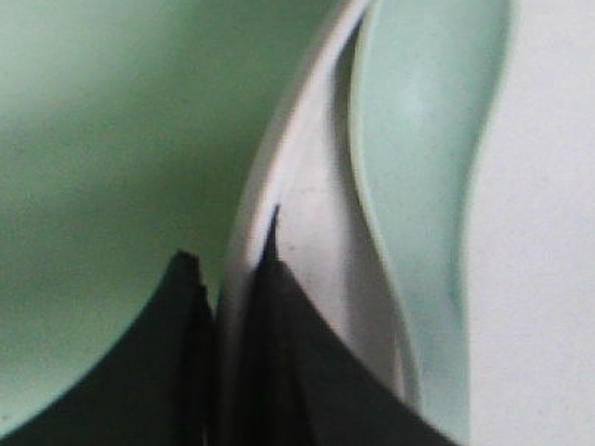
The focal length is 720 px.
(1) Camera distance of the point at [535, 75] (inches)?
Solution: 7.5
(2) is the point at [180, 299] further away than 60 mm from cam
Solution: yes
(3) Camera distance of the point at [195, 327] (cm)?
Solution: 10.5
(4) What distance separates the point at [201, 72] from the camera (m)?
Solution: 0.191
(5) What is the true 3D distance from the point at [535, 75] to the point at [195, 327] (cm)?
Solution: 12.6
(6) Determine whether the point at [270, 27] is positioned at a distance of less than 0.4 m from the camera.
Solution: yes
